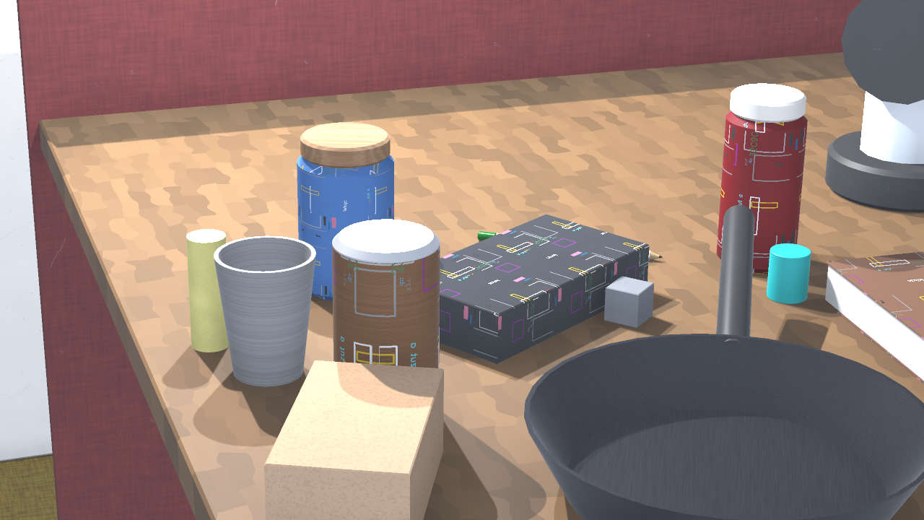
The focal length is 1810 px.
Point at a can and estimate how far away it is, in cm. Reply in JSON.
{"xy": [386, 294], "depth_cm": 108.6}
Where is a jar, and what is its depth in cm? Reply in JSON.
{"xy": [341, 188], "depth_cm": 128.4}
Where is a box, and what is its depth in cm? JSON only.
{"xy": [530, 284], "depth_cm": 126.0}
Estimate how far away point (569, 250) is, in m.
1.323
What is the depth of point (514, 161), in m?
1.628
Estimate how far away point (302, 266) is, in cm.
116.1
